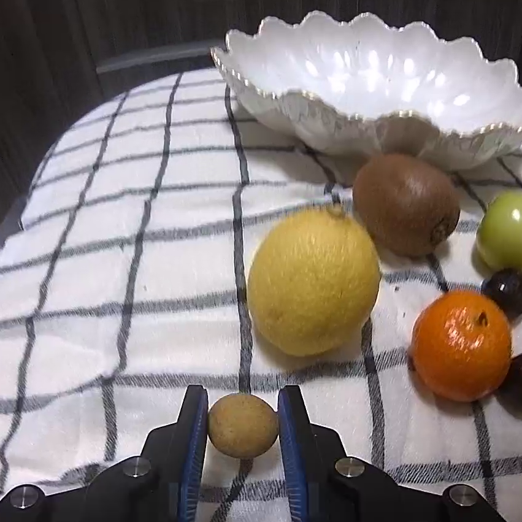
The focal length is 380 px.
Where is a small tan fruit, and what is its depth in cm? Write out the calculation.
Location: (242, 426)
Endpoints: (243, 392), (243, 460)
Apparent size = 460 - 392 = 68 px
Actual size ≈ 2.2 cm
Depth = focal length × actual size / apparent size = 380 × 2.2 / 68 = 12.3 cm
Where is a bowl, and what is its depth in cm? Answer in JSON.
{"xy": [376, 81], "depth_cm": 34.2}
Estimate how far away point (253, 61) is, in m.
0.308
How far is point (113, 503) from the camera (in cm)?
6.3
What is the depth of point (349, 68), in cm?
35.1
